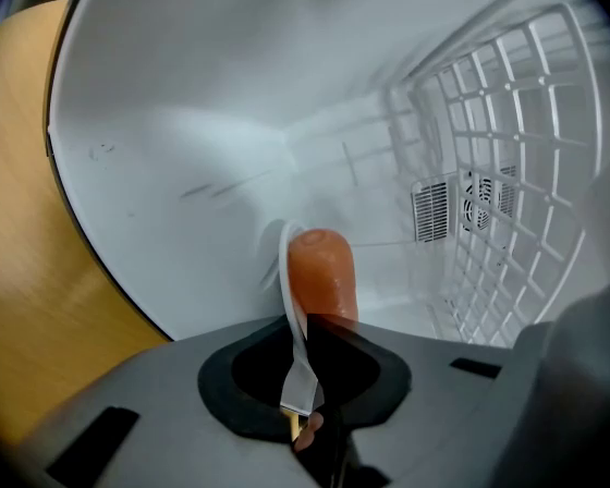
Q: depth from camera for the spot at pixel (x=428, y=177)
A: About 171 mm.
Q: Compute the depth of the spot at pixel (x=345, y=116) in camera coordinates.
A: About 151 mm.
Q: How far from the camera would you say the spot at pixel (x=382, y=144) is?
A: About 162 mm.
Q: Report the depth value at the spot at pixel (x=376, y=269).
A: About 256 mm.
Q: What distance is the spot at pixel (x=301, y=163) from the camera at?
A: About 186 mm.
